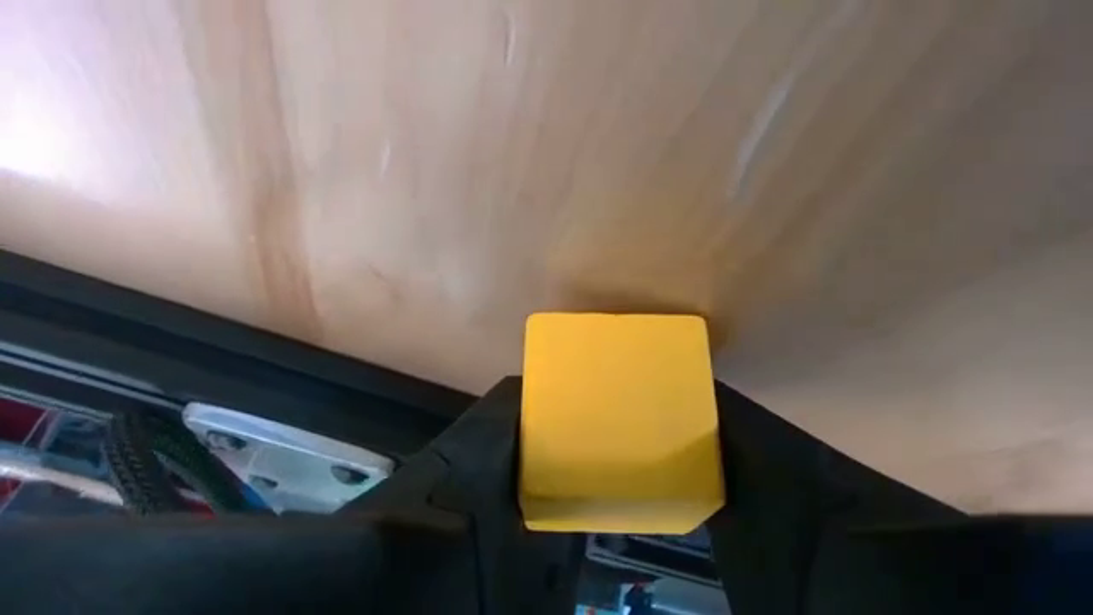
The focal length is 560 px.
| the yellow cube z distance from camera | 82 mm. |
| the yellow cube aperture needed | 30 mm. |
